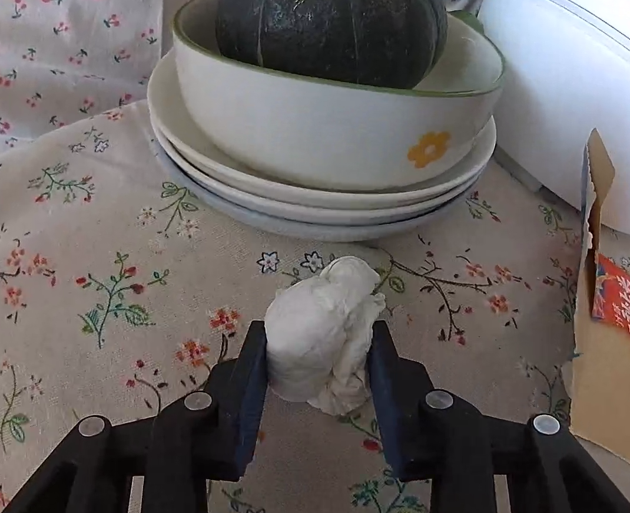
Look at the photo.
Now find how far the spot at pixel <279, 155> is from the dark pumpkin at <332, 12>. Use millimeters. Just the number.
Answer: 51
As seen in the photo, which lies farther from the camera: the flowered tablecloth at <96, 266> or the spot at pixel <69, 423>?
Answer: flowered tablecloth at <96, 266>
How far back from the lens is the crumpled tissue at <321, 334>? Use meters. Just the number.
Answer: 0.102
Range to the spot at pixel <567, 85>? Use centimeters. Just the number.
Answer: 14.3
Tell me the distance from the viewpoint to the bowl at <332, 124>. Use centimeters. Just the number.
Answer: 10.1
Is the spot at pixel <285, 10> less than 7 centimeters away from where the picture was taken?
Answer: No
